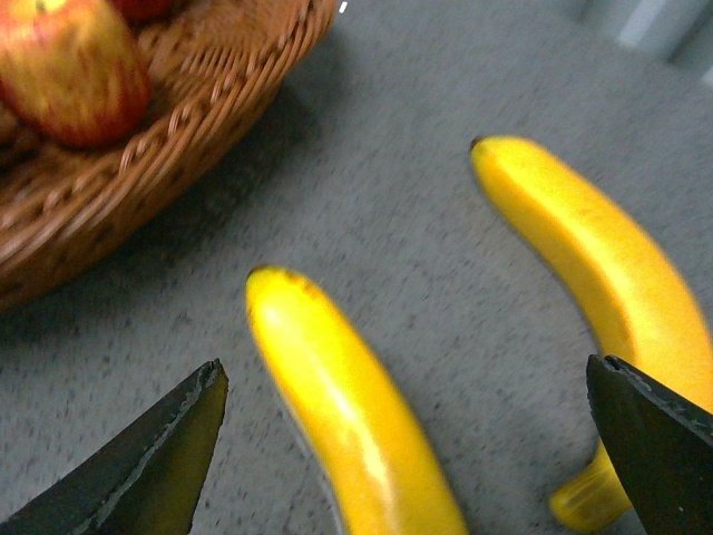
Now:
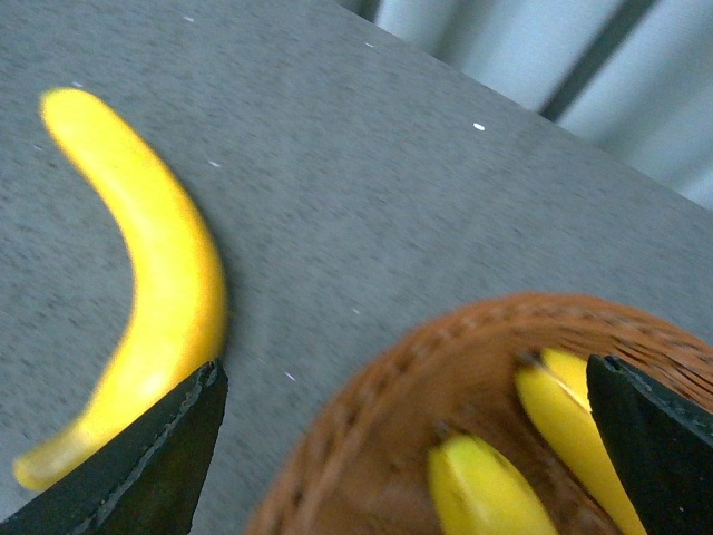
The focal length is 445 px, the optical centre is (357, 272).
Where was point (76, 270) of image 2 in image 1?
[517, 300]
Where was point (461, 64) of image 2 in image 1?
out of view
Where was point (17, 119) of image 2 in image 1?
[427, 152]
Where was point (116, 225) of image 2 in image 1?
[540, 259]
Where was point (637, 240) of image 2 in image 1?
out of view
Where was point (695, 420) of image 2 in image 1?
on the gripper
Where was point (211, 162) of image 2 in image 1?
hidden
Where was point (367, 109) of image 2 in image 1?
out of view
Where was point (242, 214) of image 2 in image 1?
hidden
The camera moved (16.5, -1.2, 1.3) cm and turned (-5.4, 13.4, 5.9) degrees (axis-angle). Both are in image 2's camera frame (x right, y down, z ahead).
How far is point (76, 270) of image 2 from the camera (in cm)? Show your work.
Same point in image 1: (517, 300)
Lens distortion: small
Corrected for the turn = (517, 300) rotated by (5.4, -13.4, -5.9) degrees = (407, 247)
Shift in x = 407 − 76 = 331 px
Pixels from centre = 407 − 357 = 50 px
Depth = (focal length × move right − pixels from centre × move ahead) / shift = (445 × 16.5 − 50 × 1.3) / 331 = (7342.5 − 65) / 331 = 7277.5 / 331 = 22.0 cm
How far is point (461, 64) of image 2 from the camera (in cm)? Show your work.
Same point in image 1: out of view, so can't triangulate
Estimated depth ≈ 38.3 cm
